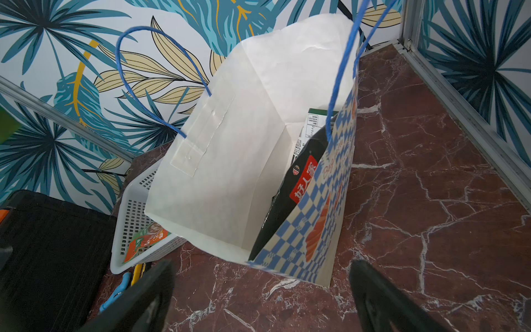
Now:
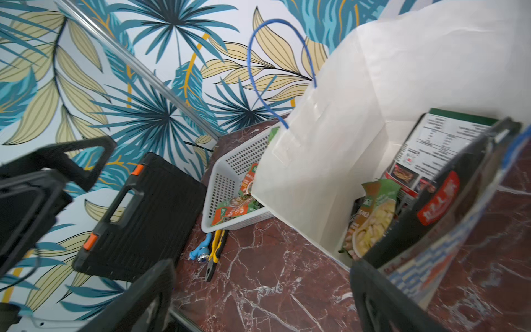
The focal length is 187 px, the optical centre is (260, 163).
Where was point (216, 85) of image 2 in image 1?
[119, 99]
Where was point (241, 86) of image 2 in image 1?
[151, 100]
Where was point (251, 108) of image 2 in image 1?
[167, 122]
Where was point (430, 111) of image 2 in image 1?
[309, 111]
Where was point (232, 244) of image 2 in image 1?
hidden
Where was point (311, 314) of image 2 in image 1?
[245, 321]
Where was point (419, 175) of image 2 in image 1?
hidden
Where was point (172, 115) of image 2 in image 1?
[60, 139]
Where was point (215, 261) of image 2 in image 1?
hidden
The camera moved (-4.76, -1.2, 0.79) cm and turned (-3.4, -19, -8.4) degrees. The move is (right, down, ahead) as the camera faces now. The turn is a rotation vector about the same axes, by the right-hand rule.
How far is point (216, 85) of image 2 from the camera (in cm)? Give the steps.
Same point in image 1: (119, 99)
Lens distortion: small
Without the rotation = (119, 99) rotated by (3.4, 19, 8.4) degrees = (207, 84)
Parallax in x = 207 - 216 = -9 px, too small to triangulate
Depth by eye ≈ 79.8 cm
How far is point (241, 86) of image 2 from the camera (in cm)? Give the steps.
Same point in image 1: (151, 100)
Lens distortion: small, but non-square pixels can throw off triangulation
Depth by eye ≈ 76.7 cm
